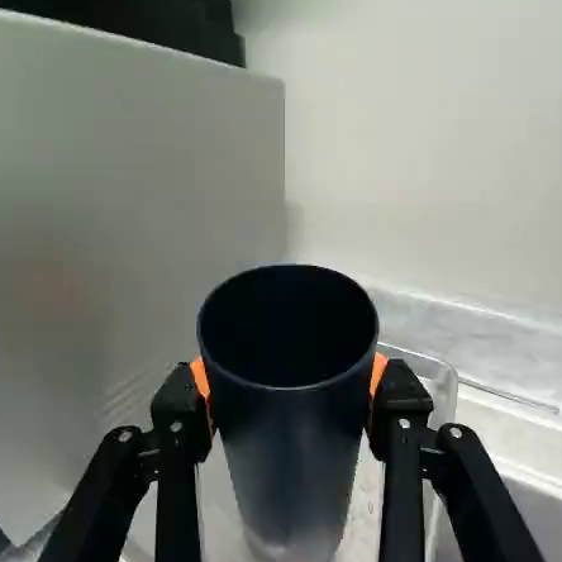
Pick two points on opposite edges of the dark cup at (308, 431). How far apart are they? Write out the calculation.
Real size ≈ 17.0 cm
Edge pixels: (275, 266), (333, 555)
Size in the image = √((333 - 275)² + (555 - 266)²) = 295 px
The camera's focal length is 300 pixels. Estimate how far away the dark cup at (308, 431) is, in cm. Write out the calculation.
Distance = focal length · real size / size in the image = 300 · 17.0 / 295 = 17.3 cm
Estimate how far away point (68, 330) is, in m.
0.19
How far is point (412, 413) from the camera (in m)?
0.12
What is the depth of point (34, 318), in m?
0.17
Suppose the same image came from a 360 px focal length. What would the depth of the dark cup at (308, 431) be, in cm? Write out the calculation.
Distance = focal length · real size / size in the image = 360 · 17.0 / 295 = 20.7 cm
